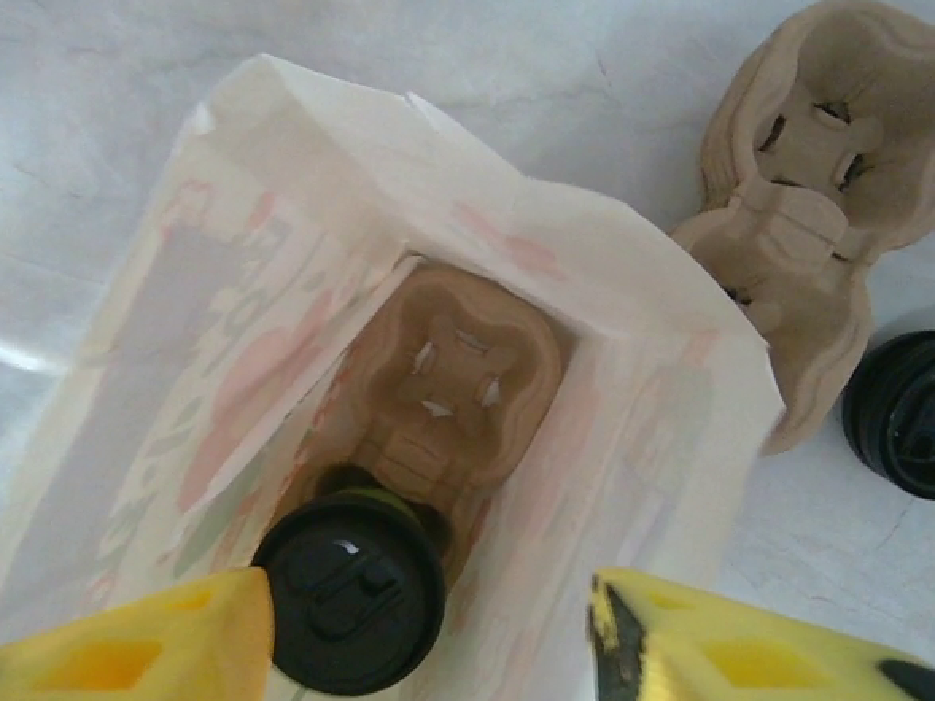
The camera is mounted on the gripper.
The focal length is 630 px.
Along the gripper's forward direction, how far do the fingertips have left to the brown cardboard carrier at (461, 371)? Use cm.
27.2 centimeters
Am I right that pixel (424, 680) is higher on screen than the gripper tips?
No
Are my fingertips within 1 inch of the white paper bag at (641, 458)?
No
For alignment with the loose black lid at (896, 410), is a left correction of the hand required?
No
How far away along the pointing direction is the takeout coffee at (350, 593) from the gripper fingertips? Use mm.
127 millimeters
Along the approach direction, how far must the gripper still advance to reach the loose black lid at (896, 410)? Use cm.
22.7 centimeters
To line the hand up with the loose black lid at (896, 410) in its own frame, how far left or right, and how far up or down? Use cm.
Right 25.9 centimeters; down 10.0 centimeters
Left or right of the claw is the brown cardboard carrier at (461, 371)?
Right
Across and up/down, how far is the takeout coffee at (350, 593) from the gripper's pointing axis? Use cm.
Left 3.1 centimeters; down 13.2 centimeters
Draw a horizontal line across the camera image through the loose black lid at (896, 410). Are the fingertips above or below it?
Below
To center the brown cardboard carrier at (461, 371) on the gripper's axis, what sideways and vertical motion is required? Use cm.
Right 2.3 centimeters; down 9.9 centimeters
